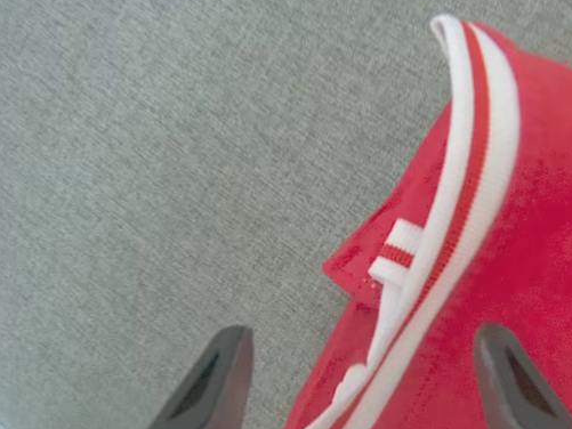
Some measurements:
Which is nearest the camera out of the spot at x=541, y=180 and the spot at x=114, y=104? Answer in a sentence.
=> For the spot at x=541, y=180 versus the spot at x=114, y=104, closer to the camera is the spot at x=541, y=180.
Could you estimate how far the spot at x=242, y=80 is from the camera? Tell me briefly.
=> The spot at x=242, y=80 sits 0.174 m from the camera.
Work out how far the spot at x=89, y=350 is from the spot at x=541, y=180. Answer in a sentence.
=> The spot at x=541, y=180 lies at a distance from the spot at x=89, y=350 of about 0.152 m.
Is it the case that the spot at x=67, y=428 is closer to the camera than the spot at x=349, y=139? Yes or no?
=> no
